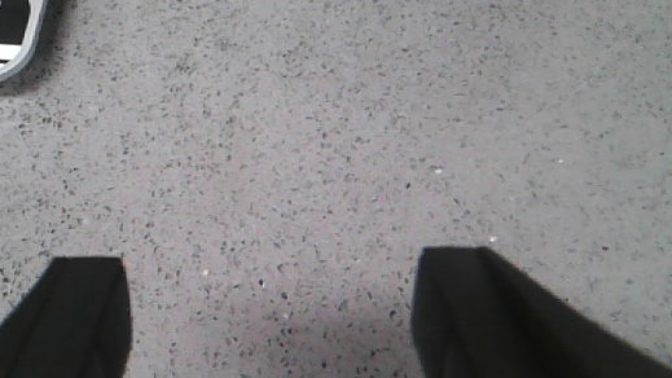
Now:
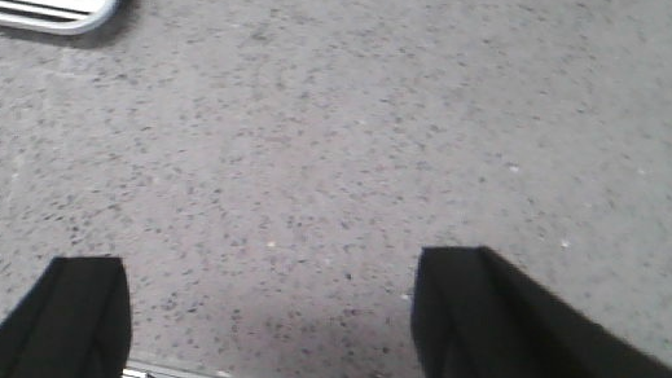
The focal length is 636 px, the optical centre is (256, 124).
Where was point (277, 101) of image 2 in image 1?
[204, 129]
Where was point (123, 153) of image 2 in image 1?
[51, 197]
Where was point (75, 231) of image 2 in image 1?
[6, 281]
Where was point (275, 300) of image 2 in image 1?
[212, 328]
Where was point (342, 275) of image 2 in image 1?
[278, 295]
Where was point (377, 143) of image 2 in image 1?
[304, 160]
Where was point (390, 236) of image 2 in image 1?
[322, 251]
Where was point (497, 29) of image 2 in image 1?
[415, 37]
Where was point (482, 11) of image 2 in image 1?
[398, 21]
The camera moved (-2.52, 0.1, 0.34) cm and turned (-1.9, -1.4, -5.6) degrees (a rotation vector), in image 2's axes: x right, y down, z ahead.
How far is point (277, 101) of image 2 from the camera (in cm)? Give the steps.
Same point in image 1: (204, 129)
Lens distortion: small
Corrected for the turn = (204, 129) rotated by (1.9, 1.4, 5.6) degrees = (220, 104)
Parallax in x = 220 - 277 = -57 px
Pixels from centre = 220 - 256 = -36 px
Depth = (focal length * move right - pixels from centre * move ahead) / parallax = (636 * (-2.52) - (-36) * 0.34) / (-57) = (-1602.72 - (-12.24)) / (-57) = -1590.48 / (-57) = 27.9 cm
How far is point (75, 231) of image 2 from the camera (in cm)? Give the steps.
Same point in image 1: (6, 281)
Lens distortion: small
Corrected for the turn = (6, 281) rotated by (1.9, 1.4, 5.6) degrees = (13, 234)
Parallax in x = 13 - 75 = -62 px
Pixels from centre = 13 - 256 = -243 px
Depth = (focal length * move right - pixels from centre * move ahead) / parallax = (636 * (-2.52) - (-243) * 0.34) / (-62) = (-1602.72 - (-82.62)) / (-62) = -1520.1 / (-62) = 24.5 cm
